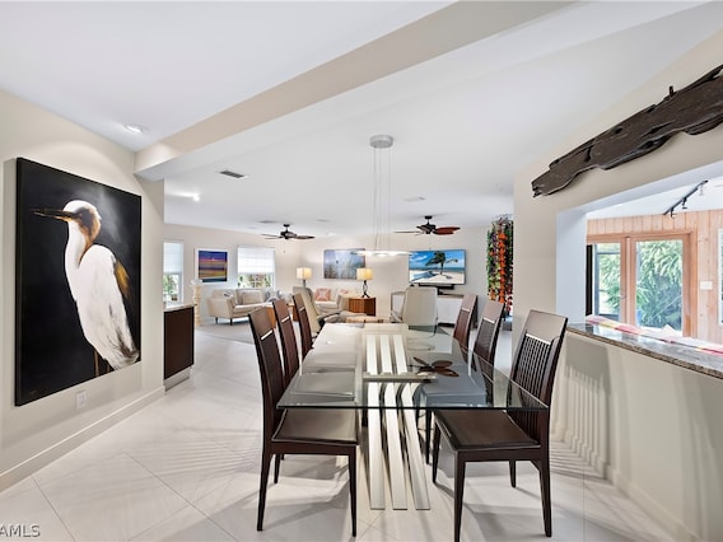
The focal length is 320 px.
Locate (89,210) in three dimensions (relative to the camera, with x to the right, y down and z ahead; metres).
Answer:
(-2.00, -0.44, 2.33)

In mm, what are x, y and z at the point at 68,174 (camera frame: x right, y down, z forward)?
(-2009, -658, 2168)

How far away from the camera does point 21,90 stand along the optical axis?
1850 mm

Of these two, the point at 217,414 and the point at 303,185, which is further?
the point at 303,185

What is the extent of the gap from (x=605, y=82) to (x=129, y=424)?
4.09 metres

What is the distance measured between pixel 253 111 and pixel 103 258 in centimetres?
167

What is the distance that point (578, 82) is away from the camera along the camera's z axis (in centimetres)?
177

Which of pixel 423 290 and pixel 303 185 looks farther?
pixel 423 290

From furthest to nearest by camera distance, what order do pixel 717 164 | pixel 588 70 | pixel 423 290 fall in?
1. pixel 423 290
2. pixel 588 70
3. pixel 717 164

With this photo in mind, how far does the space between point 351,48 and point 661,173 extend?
5.49 feet

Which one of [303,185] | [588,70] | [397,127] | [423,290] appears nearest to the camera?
[588,70]

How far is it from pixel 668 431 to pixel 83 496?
3166mm

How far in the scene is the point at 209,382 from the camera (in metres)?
3.74

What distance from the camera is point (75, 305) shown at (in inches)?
87.9

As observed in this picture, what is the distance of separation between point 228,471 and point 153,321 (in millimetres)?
1713

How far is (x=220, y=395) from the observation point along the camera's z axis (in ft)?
11.0

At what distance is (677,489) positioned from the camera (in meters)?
1.58

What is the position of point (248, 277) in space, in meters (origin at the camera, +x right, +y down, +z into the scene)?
(-3.21, 0.19, 9.09)

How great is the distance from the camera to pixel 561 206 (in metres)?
2.51

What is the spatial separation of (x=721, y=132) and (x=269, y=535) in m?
2.71

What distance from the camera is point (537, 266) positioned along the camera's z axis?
2842 mm

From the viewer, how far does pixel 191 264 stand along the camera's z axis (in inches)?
303

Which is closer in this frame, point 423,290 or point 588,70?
point 588,70
